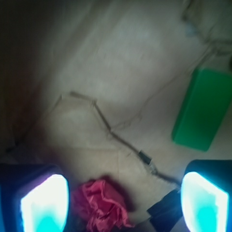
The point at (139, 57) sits 126 mm from the camera.
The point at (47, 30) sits 132 mm from the camera.
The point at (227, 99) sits 115 mm from the camera.
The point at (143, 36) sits 122 mm from the camera.
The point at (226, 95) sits 115 mm from the camera.
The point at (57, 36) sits 132 mm from the camera.
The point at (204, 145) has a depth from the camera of 129 mm.
